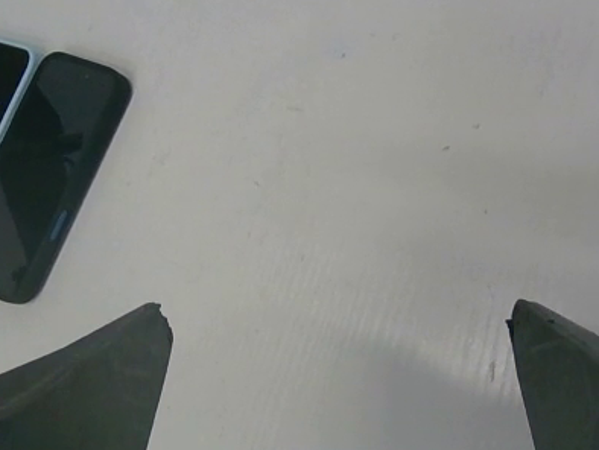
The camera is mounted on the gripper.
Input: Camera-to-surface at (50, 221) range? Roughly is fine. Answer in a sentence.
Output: Along the camera's viewing axis, the surface at (50, 221) is 35 cm out.
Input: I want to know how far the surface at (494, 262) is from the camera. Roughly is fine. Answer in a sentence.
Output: From the viewpoint of this photo, the surface at (494, 262) is 24 cm away.
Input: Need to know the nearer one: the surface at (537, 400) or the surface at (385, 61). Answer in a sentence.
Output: When the surface at (537, 400) and the surface at (385, 61) are compared by distance to the camera, the closer is the surface at (537, 400).
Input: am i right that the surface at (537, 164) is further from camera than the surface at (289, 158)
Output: No.
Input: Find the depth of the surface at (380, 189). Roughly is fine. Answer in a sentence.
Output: The z-distance from the camera to the surface at (380, 189) is 28 cm.
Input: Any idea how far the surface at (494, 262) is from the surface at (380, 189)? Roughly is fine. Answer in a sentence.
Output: The straight-line distance between the surface at (494, 262) and the surface at (380, 189) is 6 cm.
